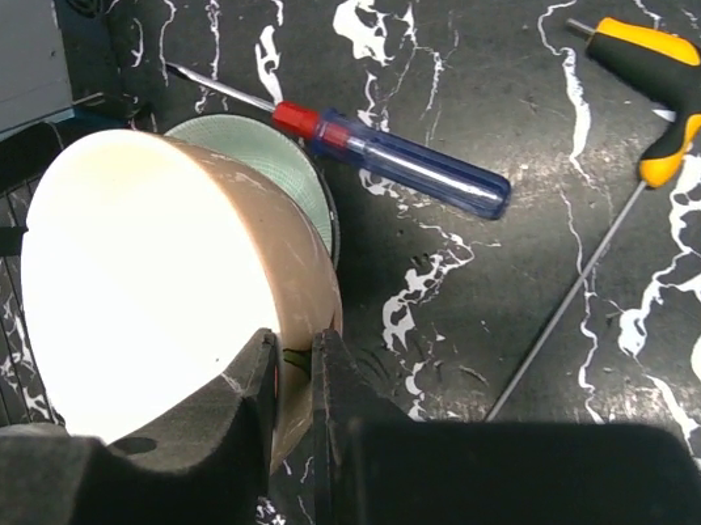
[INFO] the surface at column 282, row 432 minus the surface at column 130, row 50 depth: -18.8 cm
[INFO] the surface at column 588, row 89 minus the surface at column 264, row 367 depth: 14.7 cm
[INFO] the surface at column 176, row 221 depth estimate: 19.5 cm
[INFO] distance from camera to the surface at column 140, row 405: 20.2 cm
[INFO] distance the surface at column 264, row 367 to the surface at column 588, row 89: 21.4 cm
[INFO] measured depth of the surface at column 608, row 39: 24.4 cm
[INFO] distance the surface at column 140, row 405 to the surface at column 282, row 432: 8.7 cm
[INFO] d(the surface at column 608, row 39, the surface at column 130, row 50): 25.3 cm
